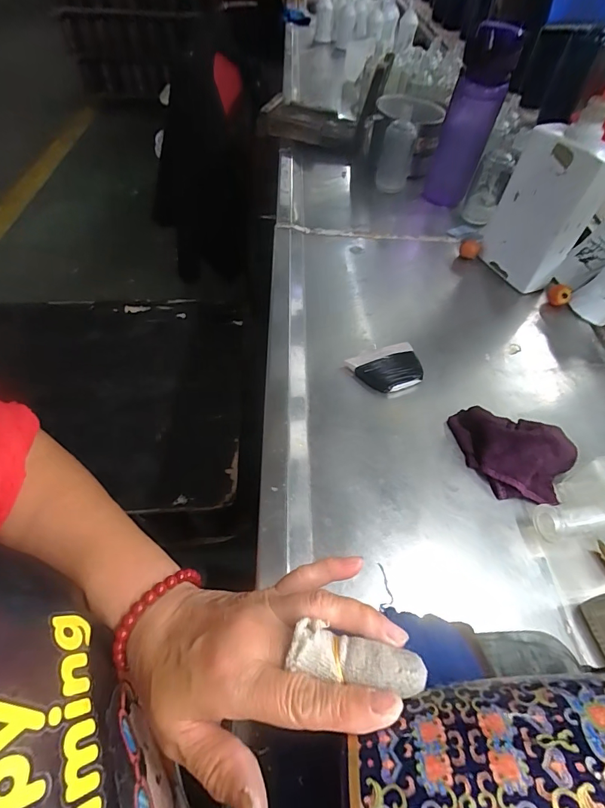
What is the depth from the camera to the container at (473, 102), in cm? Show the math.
Opposite edges: (501, 22), (446, 207)
True span across the view: about 30.6 cm
Span in pixels = sqrt((501 - 446)^2 + (207 - 22)^2) = 193 px
Focal length: about 400 px
Depth = focal length * true span / span in pixels = 400 * 30.6 / 193 = 63.4 cm
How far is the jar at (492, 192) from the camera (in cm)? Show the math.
Opposite edges: (503, 150), (470, 225)
True span across the view: about 13.5 cm
Span in pixels = sqrt((503 - 470)^2 + (225 - 150)^2) = 82 px
Depth = focal length * true span / span in pixels = 400 * 13.5 / 82 = 65.9 cm
